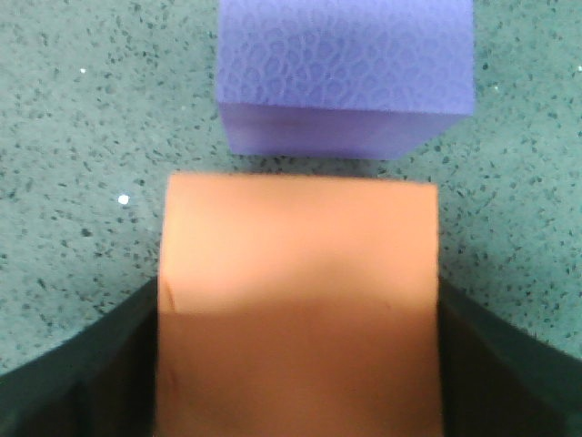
Query: What's the camera's distance to pixel 286,141? Give it in mm.
Result: Around 138 millimetres.
Query: How far is pixel 387,411 from where the picture was taken? Give it in mm.
Result: Roughly 95 millimetres from the viewpoint.
Query: Range to pixel 401,402? Give it in mm.
Result: Around 95 millimetres.
Query: Which would the camera see as farther away: pixel 292,70 or pixel 95,289?
Result: Pixel 95,289 is further away.
Query: If you stretched a string from pixel 387,411 straight to pixel 292,70, how long would it be? Give it in mm.
Result: Just about 77 millimetres.
